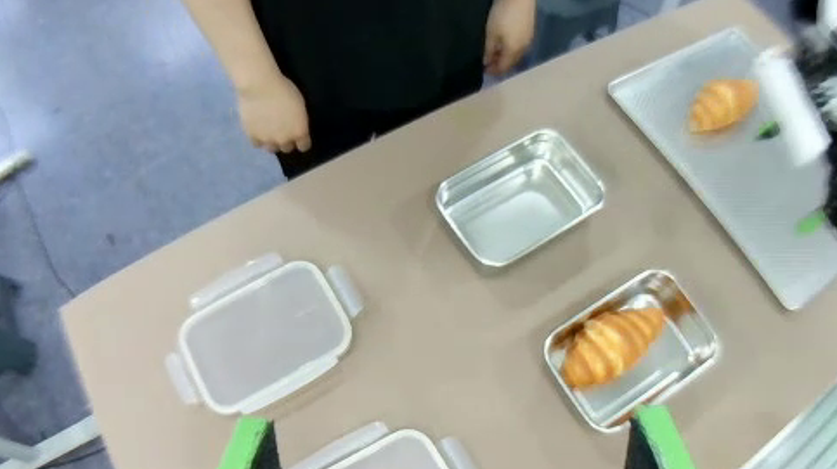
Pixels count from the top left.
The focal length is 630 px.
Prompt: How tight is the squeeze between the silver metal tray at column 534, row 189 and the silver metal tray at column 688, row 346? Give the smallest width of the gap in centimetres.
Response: 10

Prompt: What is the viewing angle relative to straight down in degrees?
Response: 26

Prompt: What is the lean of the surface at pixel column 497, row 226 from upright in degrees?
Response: 88

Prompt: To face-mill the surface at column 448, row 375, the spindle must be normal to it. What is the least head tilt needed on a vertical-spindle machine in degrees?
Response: 0

